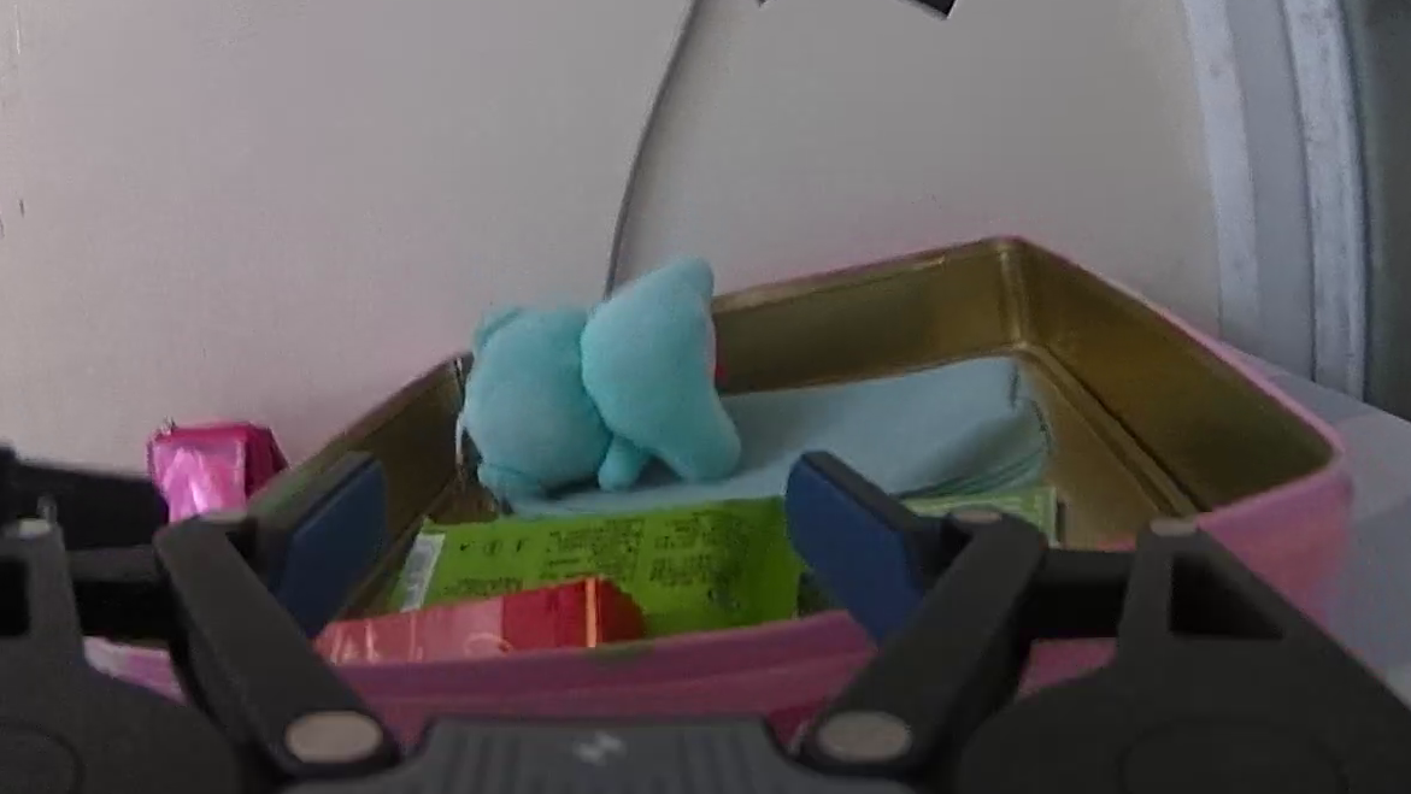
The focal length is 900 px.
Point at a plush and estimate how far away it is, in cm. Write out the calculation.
Pixel: (588, 383)
Opposite edges: (461, 411), (713, 369)
Apparent span = sqrt((713 - 461)^2 + (411 - 369)^2) = 255 px
Physical span ≈ 10.1 cm
Distance from the camera = focal length * physical span / apparent span = 900 * 10.1 / 255 = 35.6 cm
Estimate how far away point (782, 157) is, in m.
0.452
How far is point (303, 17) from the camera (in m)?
0.451
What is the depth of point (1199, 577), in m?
0.073
